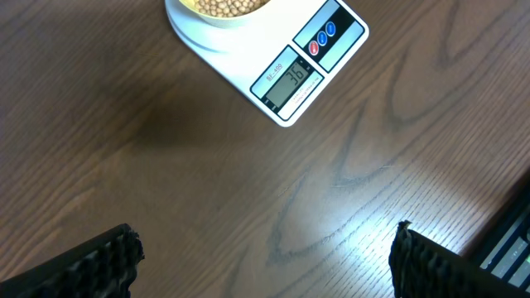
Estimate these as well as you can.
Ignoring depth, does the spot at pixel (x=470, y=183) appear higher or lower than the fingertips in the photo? higher
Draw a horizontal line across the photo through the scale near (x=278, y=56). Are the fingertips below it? yep
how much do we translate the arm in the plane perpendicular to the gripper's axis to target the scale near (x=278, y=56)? right 1.2cm; up 3.3cm
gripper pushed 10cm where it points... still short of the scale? yep
